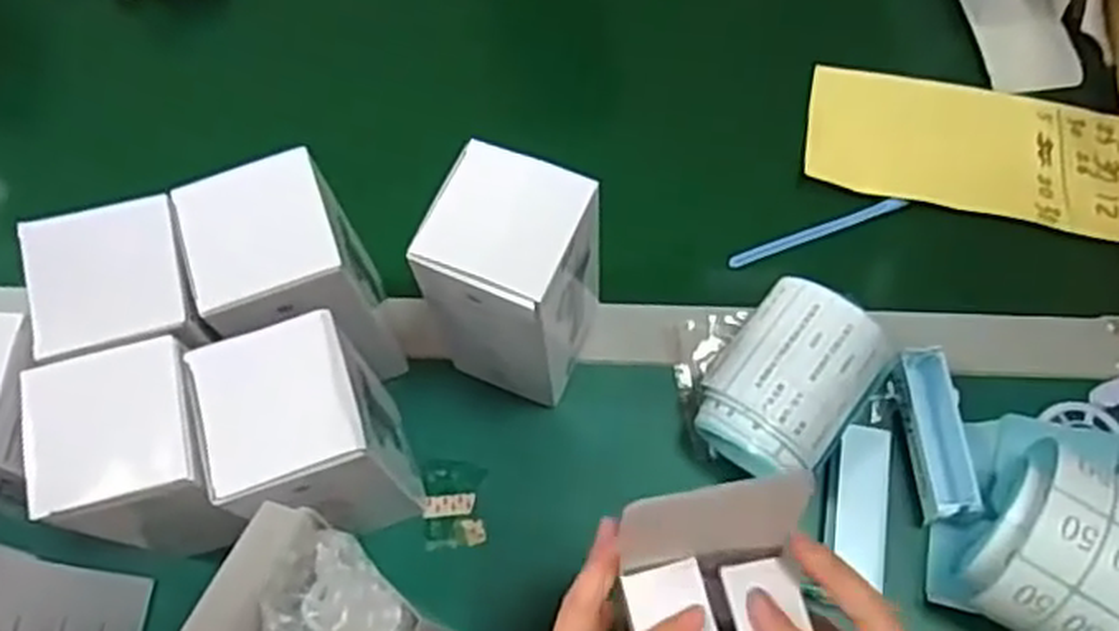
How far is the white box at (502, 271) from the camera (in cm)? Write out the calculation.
Opposite edges: (551, 164), (464, 372)
Real size ≈ 12.6 cm
Apparent size = √((551 − 464)² + (372 − 164)²) = 225 px
Focal length ≈ 930 px
Depth = focal length × real size / apparent size = 930 × 12.6 / 225 = 52.1 cm
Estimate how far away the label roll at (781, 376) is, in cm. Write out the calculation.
Opposite edges: (845, 297), (733, 463)
Real size ≈ 11.6 cm
Apparent size = √((845 − 733)² + (463 − 297)²) = 200 px
Depth = focal length × real size / apparent size = 930 × 11.6 / 200 = 53.9 cm
